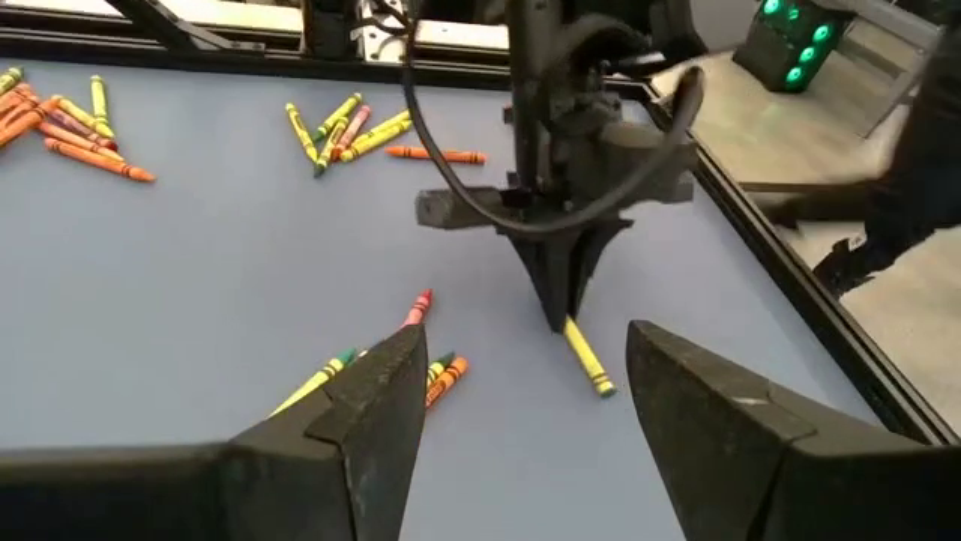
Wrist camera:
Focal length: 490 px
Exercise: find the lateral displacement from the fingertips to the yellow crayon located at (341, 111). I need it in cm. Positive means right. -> -14.2
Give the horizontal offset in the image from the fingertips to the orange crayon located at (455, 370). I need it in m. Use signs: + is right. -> -0.025
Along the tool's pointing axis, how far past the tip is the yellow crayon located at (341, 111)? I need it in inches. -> 15.3
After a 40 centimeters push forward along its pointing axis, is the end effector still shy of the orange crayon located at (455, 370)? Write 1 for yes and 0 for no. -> 0
